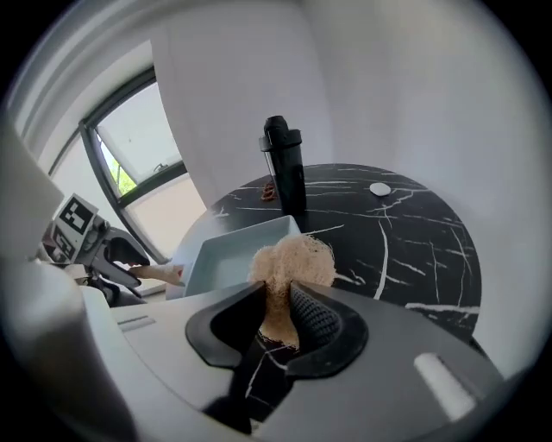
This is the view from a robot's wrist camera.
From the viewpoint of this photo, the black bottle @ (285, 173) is 10.3 in away.
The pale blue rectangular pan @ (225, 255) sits 10.1 in from the camera.
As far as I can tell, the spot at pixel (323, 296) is 2.8 in from the camera.
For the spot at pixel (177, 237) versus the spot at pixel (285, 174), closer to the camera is the spot at pixel (285, 174).
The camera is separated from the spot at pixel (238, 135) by 27.3 in.
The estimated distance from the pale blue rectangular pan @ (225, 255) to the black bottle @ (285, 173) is 8.3 in.
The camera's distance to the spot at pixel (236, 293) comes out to 3.2 in.
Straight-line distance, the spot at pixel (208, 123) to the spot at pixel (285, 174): 27.3 in.
